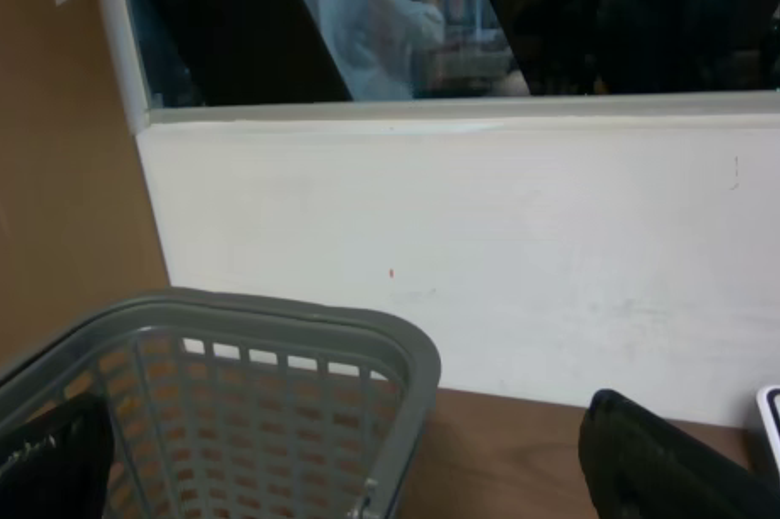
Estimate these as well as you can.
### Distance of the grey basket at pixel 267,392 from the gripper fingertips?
~14.4 inches.

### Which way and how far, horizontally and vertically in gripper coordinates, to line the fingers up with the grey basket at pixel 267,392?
Left 2.5 inches, then down 9.6 inches.

